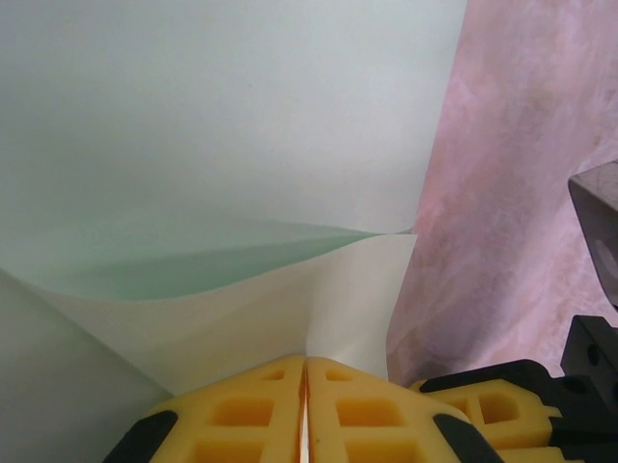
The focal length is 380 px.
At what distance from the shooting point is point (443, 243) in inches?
4.73

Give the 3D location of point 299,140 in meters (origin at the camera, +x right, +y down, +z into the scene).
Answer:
(-0.001, -0.018, 0.073)

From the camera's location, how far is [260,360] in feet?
0.272

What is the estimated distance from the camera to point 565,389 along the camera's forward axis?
94 mm

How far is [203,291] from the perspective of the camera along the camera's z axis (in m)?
0.069

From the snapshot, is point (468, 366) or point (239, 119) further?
point (468, 366)

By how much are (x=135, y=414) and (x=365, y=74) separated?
7.9 centimetres

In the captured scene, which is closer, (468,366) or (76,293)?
(76,293)

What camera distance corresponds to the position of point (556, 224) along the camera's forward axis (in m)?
0.185

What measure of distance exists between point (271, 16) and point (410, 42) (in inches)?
1.49

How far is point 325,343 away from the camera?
0.315 feet

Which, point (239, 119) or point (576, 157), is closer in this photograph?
point (239, 119)

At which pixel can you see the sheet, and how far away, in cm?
(221, 126), 6.3 cm

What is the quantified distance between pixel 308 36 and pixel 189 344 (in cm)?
6.0

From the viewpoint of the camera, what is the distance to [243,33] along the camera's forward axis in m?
0.060

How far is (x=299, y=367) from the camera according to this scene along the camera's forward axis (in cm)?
8.2

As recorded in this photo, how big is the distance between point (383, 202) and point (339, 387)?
4.5cm

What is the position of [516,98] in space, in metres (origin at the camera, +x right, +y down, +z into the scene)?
(0.070, -0.045, 0.123)
